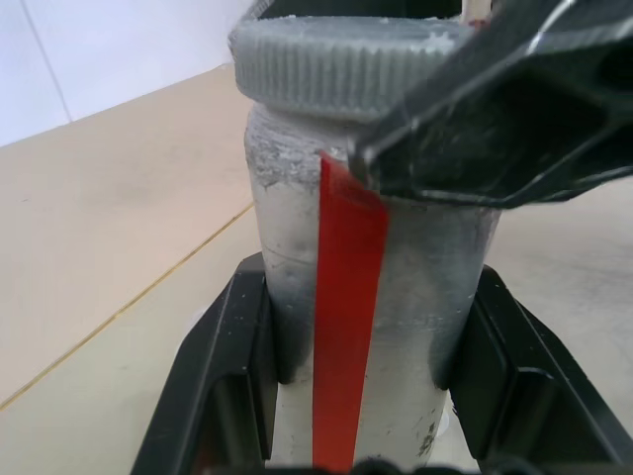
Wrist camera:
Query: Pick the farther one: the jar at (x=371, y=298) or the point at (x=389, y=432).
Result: the point at (x=389, y=432)
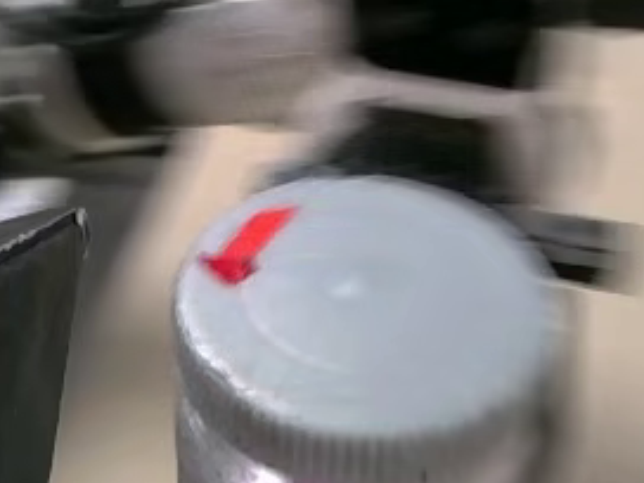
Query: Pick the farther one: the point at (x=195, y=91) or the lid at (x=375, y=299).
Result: the point at (x=195, y=91)
